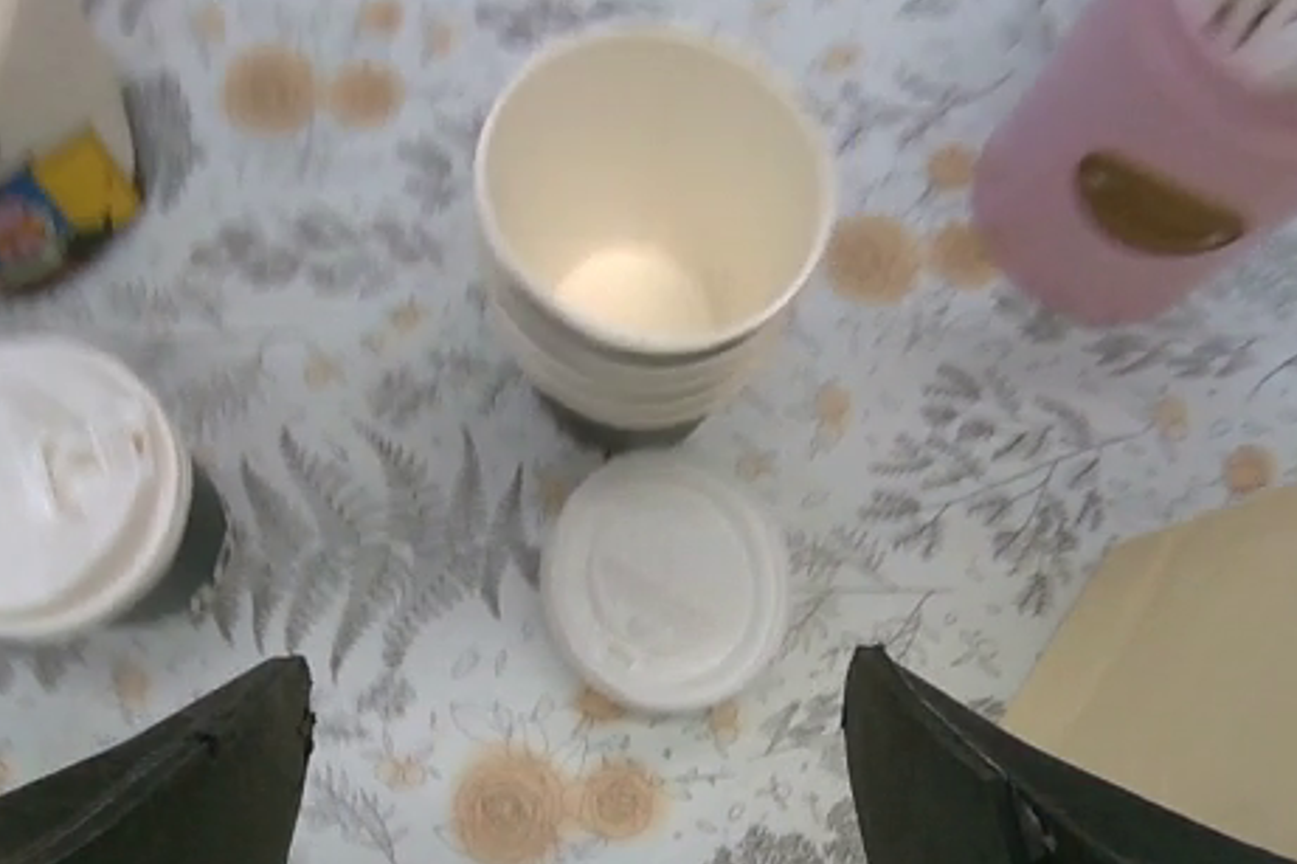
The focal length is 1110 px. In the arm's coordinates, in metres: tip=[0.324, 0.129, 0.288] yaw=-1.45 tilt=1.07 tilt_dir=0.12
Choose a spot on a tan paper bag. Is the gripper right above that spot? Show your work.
Tan paper bag: at (1270, 665)
Where the gripper would land: (588, 736)
Gap right in the picture: about 0.171 m
Gap up in the picture: about 0.014 m
Picture right, in the arm's axes = (cos(yaw), sin(yaw)) = (cos(-1.45), sin(-1.45)) = (0.121, -0.993)
Picture up, in the arm's axes = (-sin(yaw), cos(yaw)) = (0.993, 0.121)
Move = gap right * picture right + gap up * picture up = 0.171 * (0.121, -0.993) + 0.014 * (0.993, 0.121) = (0.035, -0.168) m
New position = tip + move = (0.324, 0.129) + (0.035, -0.168) = (0.359, -0.039) m
Length of the move = sqrt(0.035^2 + (-0.168)^2) = 0.172 m
Lined up (within 0.02 m)? 0.172 >= 0.02, so no
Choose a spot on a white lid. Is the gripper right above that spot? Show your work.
White lid: at (662, 561)
Where the gripper would land: (588, 736)
Gap right in the picture: about 0.027 m
Gap up in the picture: about 0.063 m
Picture right, in the arm's axes = (cos(yaw), sin(yaw)) = (cos(-1.45), sin(-1.45)) = (0.121, -0.993)
Picture up, in the arm's axes = (-sin(yaw), cos(yaw)) = (0.993, 0.121)
Move = gap right * picture right + gap up * picture up = 0.027 * (0.121, -0.993) + 0.063 * (0.993, 0.121) = (0.066, -0.019) m
New position = tip + move = (0.324, 0.129) + (0.066, -0.019) = (0.390, 0.110) m
Length of the move = sqrt(0.066^2 + (-0.019)^2) = 0.069 m
Lined up (within 0.02 m)? 0.069 >= 0.02, so no
